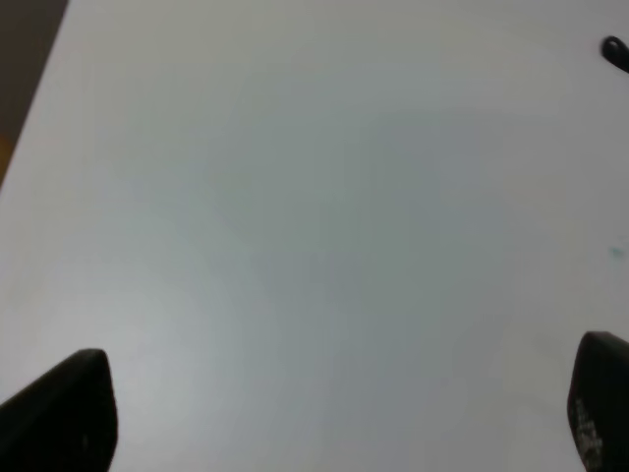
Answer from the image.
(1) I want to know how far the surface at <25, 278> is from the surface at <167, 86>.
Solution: As the crow flies, the surface at <25, 278> to the surface at <167, 86> is 0.174 meters.
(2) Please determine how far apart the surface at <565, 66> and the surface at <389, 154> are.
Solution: The real-world distance between the surface at <565, 66> and the surface at <389, 154> is approximately 0.167 meters.
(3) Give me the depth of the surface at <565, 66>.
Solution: The depth of the surface at <565, 66> is 0.472 meters.
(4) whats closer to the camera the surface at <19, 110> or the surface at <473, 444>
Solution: Between the surface at <19, 110> and the surface at <473, 444>, the one more in the foreground is the surface at <473, 444>.
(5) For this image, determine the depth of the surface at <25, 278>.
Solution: The depth of the surface at <25, 278> is 0.375 meters.
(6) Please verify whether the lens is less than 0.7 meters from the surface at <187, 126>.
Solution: Yes.
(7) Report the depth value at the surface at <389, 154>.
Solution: Measured from the camera, the surface at <389, 154> is 0.427 meters away.
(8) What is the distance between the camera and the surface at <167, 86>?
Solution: The surface at <167, 86> lies at roughly 0.452 meters from the camera.
